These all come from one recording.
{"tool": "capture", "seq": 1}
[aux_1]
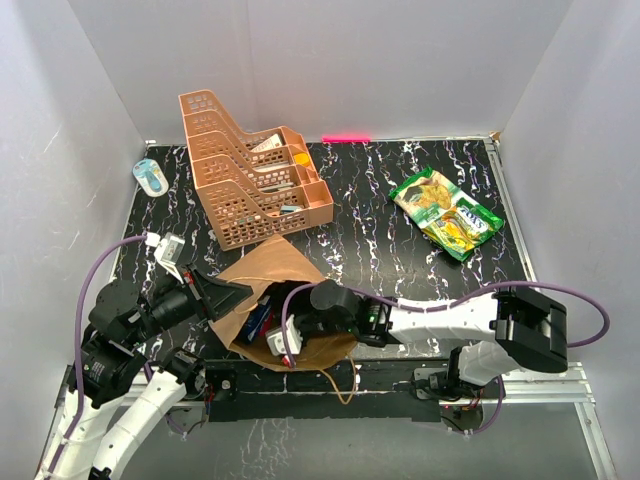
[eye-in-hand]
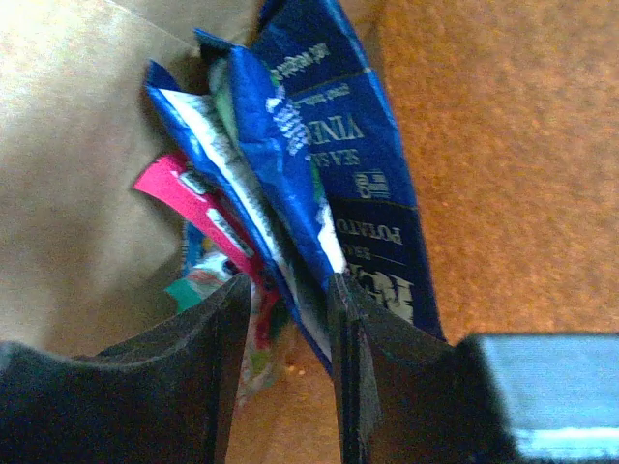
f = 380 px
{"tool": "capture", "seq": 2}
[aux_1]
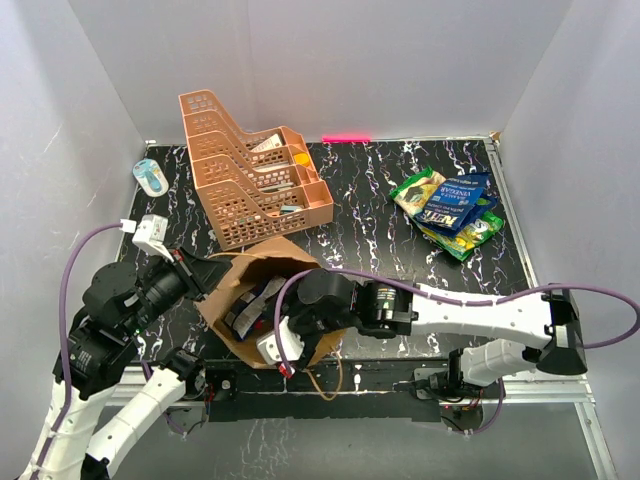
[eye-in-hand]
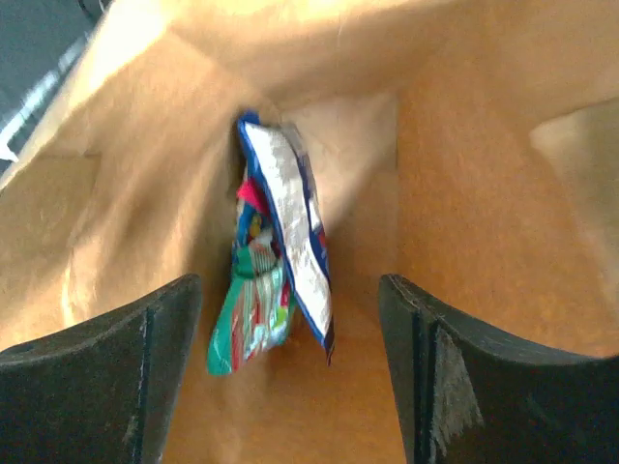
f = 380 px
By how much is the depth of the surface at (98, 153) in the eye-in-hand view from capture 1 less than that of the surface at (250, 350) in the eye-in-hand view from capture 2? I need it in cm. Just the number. 14.0
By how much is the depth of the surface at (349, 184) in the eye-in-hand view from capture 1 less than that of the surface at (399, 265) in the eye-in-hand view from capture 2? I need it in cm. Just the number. 15.5
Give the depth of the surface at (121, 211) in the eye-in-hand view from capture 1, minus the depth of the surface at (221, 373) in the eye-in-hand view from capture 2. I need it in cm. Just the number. -9.8
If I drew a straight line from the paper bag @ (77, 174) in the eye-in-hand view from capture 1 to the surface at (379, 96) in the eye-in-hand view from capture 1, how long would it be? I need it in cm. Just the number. 13.2
